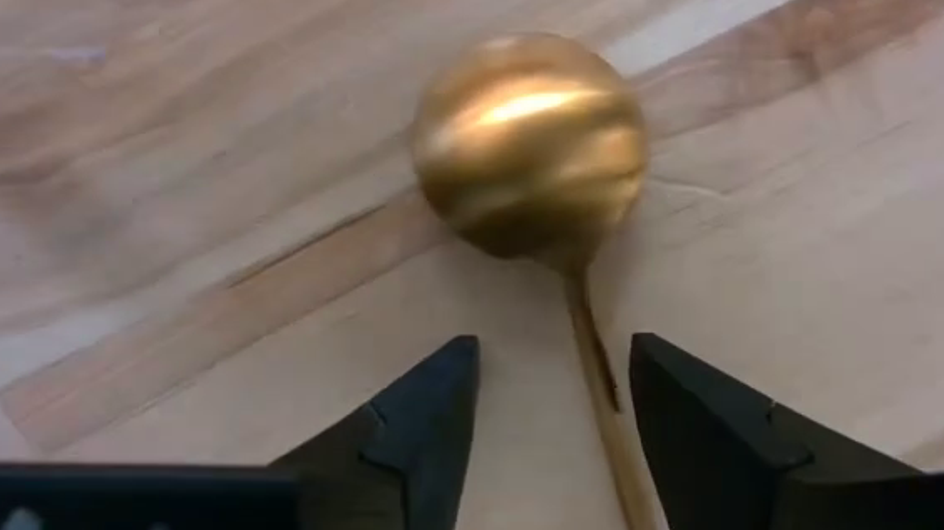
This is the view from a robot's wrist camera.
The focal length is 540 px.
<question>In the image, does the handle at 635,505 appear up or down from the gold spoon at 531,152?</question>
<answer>down</answer>
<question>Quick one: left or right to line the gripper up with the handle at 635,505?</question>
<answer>right</answer>
